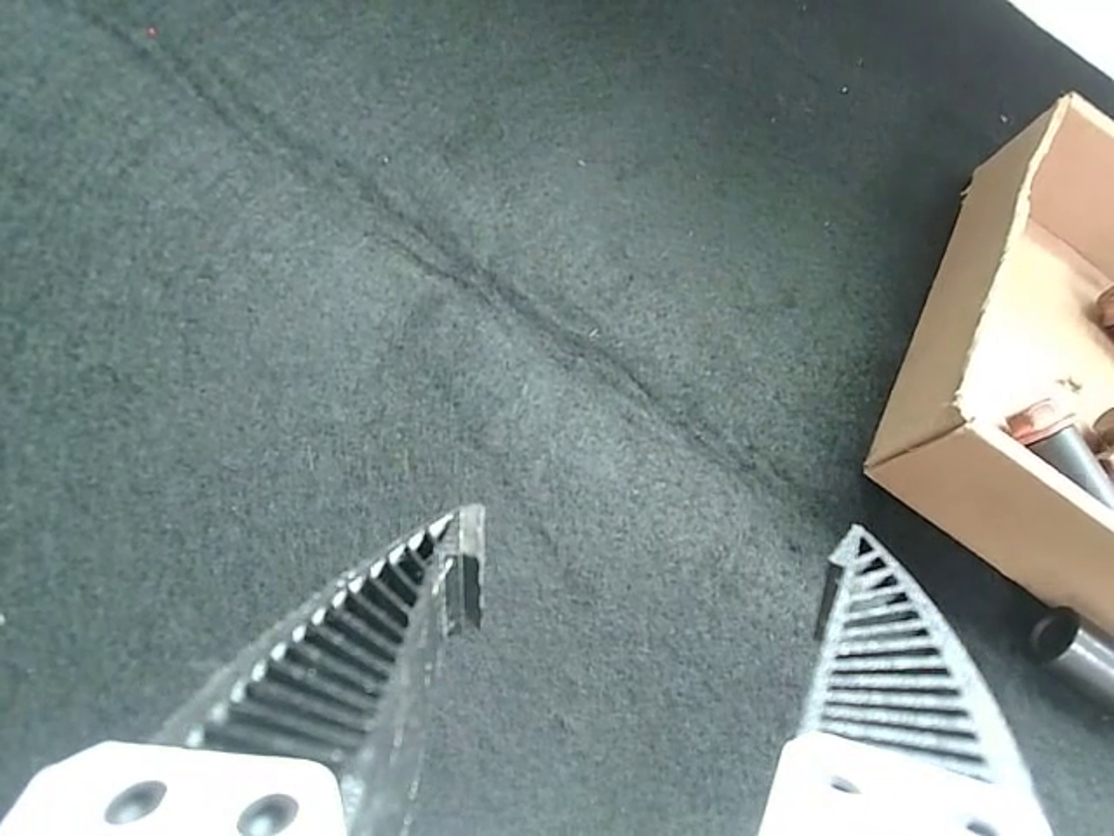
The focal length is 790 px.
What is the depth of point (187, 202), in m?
0.186
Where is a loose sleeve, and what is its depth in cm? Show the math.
Pixel: (1071, 647)
Opposite edges: (1065, 680), (1100, 630)
Apparent span = √((1100 - 1065)² + (680 - 630)²) = 61 px
Physical span ≈ 1.6 cm
Distance from the camera = focal length × physical span / apparent span = 790 × 1.6 / 61 = 20.7 cm
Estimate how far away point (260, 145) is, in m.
0.199
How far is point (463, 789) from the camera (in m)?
0.156
